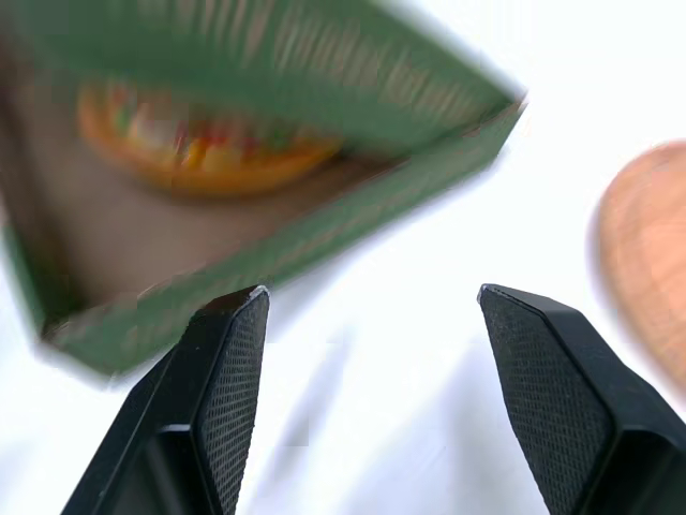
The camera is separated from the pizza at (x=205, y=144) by 7.7 inches.
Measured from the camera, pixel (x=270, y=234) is 5.8 inches away.
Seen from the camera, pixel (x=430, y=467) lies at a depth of 6.0 inches.
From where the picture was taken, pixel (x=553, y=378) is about 2.7 inches away.
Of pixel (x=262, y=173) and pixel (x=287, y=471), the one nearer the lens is pixel (x=287, y=471).
